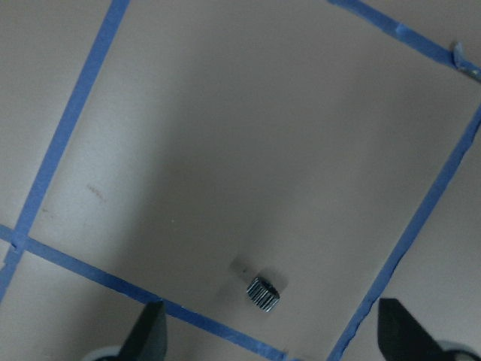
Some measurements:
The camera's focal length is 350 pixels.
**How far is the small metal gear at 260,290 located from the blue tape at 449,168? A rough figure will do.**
16 cm

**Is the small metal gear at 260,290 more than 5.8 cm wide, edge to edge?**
Nope

